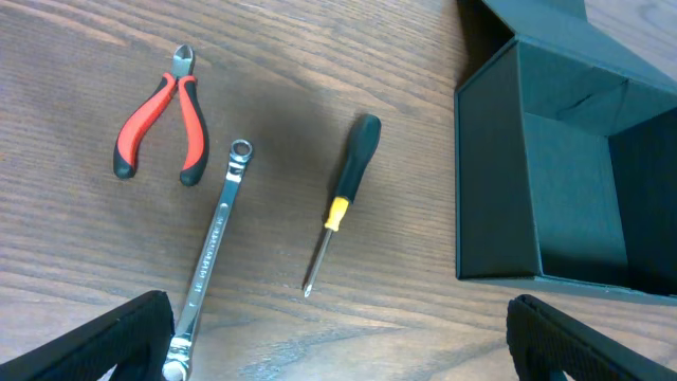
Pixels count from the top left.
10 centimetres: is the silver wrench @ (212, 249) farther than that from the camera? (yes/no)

yes

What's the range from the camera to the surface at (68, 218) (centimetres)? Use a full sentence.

The range from the camera to the surface at (68, 218) is 21.2 centimetres.

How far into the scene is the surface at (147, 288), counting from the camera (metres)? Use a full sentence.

The distance between the lens and the surface at (147, 288) is 0.214 metres.

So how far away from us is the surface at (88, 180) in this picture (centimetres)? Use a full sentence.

In camera coordinates, the surface at (88, 180) has a depth of 22.0 centimetres.

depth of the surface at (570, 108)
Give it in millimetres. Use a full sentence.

The surface at (570, 108) has a depth from the camera of 338 millimetres.

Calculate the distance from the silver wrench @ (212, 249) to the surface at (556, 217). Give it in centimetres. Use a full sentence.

The real-world distance between the silver wrench @ (212, 249) and the surface at (556, 217) is approximately 30.8 centimetres.

